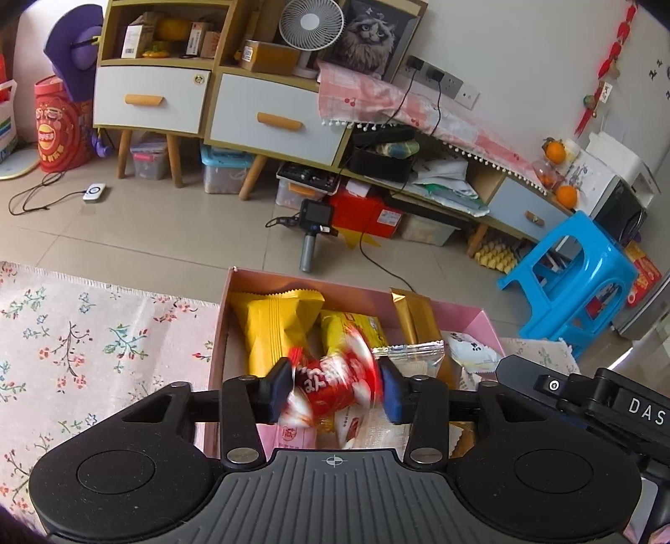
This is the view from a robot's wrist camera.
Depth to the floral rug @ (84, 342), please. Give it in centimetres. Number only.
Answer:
18.0
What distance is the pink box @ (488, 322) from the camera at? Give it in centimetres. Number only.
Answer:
28.9
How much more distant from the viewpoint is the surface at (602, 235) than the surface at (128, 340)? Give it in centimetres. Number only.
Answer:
52.1
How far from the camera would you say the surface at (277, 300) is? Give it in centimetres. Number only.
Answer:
22.2
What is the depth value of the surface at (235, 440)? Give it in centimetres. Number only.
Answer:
6.5
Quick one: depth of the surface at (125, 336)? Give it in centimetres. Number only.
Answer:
19.9
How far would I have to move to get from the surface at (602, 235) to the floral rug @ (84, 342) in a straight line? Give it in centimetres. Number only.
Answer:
119.6
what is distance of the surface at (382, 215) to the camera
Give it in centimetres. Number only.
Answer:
98.2
